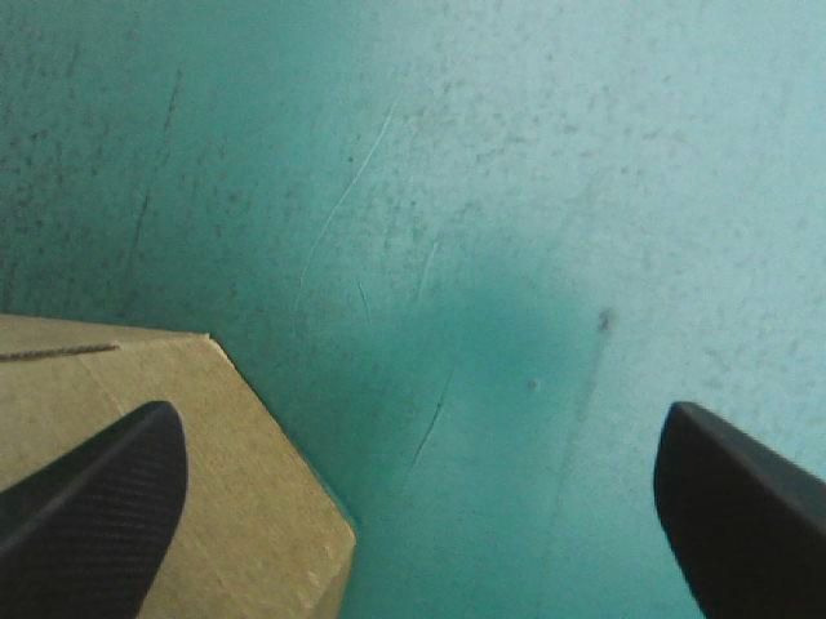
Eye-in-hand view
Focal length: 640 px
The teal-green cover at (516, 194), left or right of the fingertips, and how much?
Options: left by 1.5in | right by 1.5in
right by 1.5in
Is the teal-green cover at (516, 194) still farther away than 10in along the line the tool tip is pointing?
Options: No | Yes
No
